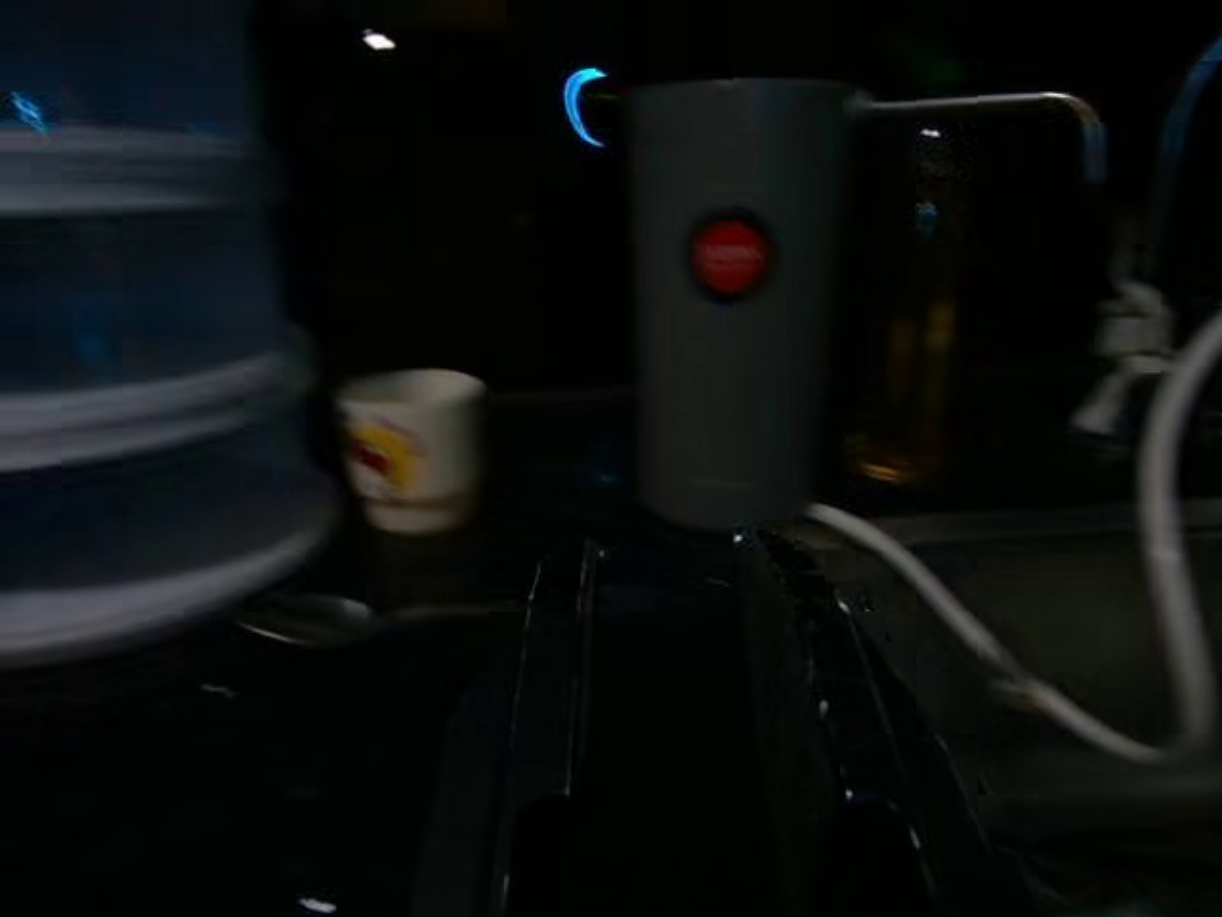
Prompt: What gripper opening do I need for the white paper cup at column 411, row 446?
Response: 0.081 meters

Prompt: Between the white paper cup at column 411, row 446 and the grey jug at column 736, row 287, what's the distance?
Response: 0.201 meters

